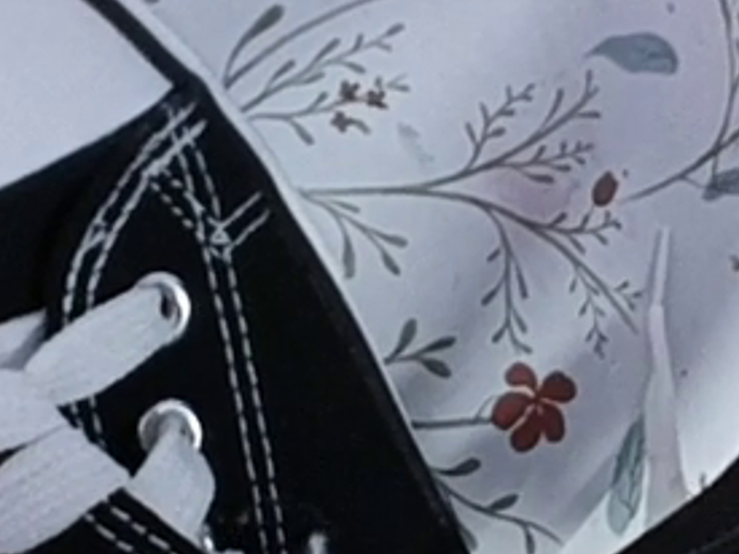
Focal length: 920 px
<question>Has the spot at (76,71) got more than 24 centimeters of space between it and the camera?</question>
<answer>nope</answer>
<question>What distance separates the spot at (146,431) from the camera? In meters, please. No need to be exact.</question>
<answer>0.11 meters</answer>
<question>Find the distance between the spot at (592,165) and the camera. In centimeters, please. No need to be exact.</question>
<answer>19 centimeters</answer>
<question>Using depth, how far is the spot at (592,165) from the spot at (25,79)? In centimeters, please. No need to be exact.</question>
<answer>12 centimeters</answer>
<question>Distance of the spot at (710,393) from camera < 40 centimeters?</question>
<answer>yep</answer>
